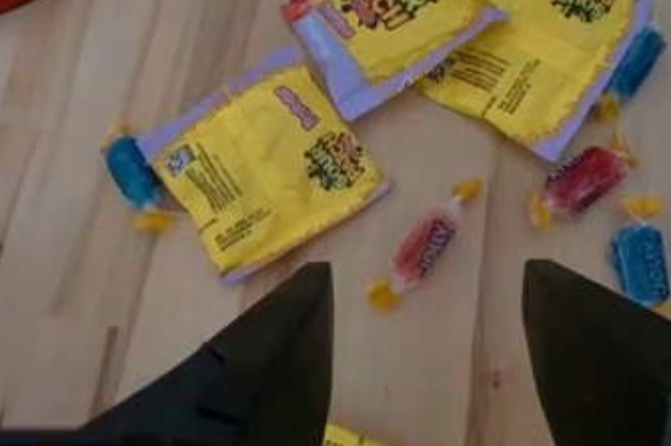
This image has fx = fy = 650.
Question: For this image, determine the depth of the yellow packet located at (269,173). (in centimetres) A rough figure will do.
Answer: Looks like 26cm.

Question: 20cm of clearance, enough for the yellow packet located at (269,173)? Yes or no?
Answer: yes

